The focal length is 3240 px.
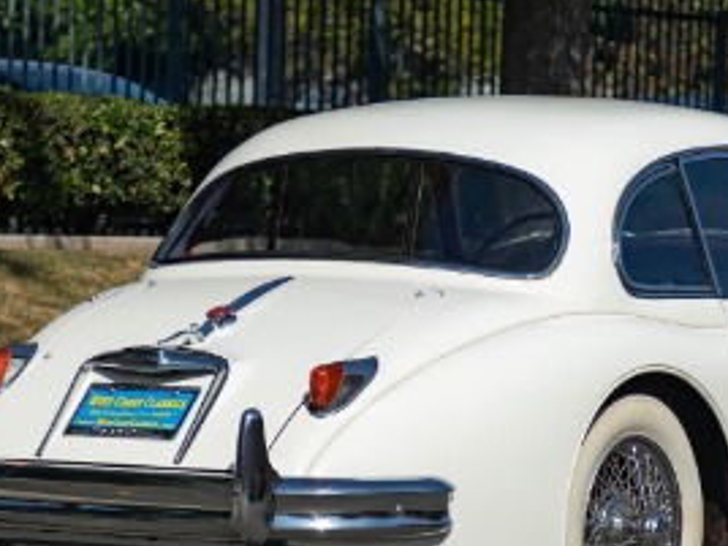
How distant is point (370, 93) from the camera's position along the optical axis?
76.0ft

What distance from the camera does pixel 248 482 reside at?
849 cm

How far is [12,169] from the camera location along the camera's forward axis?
20130 mm

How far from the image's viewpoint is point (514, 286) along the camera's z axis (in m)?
9.43

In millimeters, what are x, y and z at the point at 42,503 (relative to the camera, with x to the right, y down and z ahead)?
(-882, 634, 8947)

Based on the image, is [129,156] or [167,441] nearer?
[167,441]

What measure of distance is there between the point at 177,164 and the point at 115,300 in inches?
457

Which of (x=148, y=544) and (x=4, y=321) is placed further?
(x=4, y=321)

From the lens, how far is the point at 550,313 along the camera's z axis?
366 inches

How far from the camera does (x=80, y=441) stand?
8.95 metres

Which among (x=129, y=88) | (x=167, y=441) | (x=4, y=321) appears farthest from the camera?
(x=129, y=88)

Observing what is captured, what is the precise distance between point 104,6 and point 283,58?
167 centimetres

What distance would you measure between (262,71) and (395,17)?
1662 mm

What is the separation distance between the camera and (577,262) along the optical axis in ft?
31.3

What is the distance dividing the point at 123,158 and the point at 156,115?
44 centimetres

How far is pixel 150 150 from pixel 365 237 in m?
11.3

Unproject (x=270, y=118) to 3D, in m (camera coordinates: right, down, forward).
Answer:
(-0.63, -1.04, 21.90)

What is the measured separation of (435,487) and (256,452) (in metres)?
0.51

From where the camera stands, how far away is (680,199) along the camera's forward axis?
1007cm

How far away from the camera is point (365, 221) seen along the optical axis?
993 cm

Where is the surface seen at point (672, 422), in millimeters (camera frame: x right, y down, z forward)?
(895, 434, 9388)

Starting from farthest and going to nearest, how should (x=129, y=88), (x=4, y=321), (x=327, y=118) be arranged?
(x=129, y=88) > (x=4, y=321) > (x=327, y=118)
